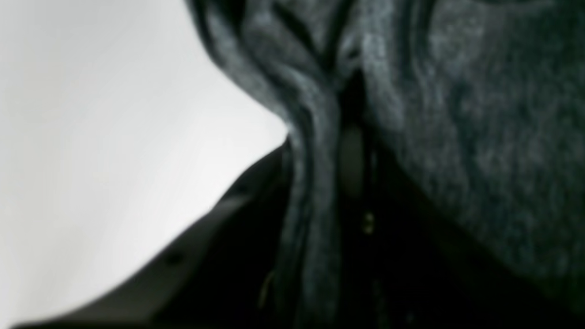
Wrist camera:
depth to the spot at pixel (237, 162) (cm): 13.6
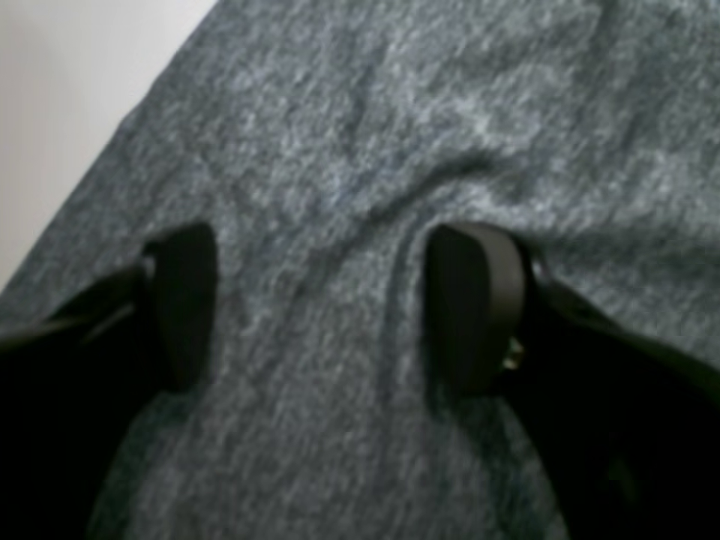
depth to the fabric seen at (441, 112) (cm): 13.0
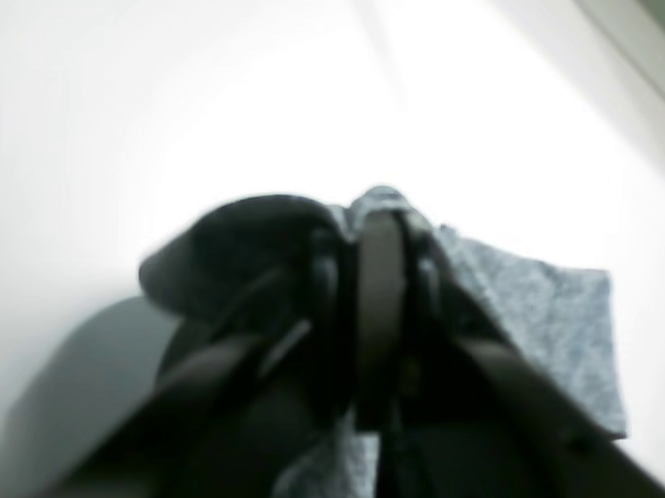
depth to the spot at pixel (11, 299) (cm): 18.8
